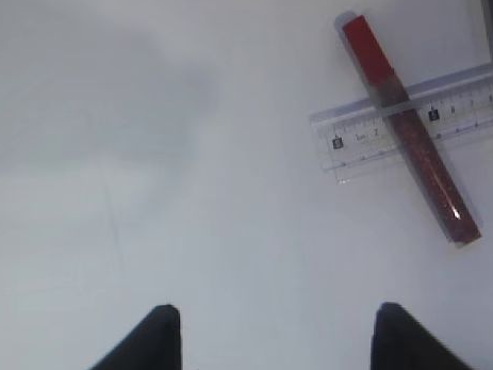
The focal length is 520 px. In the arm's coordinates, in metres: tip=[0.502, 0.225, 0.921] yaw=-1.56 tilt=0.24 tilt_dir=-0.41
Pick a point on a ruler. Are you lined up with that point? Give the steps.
Ruler: at (460, 110)
Where the gripper would land: (244, 220)
Gap right in the picture ≈ 0.111 m
Gap up in the picture ≈ 0.056 m
Picture right, in the arm's axes = (cos(yaw), sin(yaw)) = (cos(-1.56), sin(-1.56)) = (0.011, -1.000)
Picture up, in the arm's axes = (-sin(yaw), cos(yaw)) = (1.000, 0.011)
Move = gap right * picture right + gap up * picture up = 0.111 * (0.011, -1.000) + 0.056 * (1.000, 0.011) = (0.057, -0.110) m
New position = tip + move = (0.502, 0.225) + (0.057, -0.110) = (0.559, 0.115) m
Length of the move = sqrt(0.057^2 + (-0.110)^2) = 0.124 m
Lined up (within 0.02 m)? 0.124 >= 0.02, so no
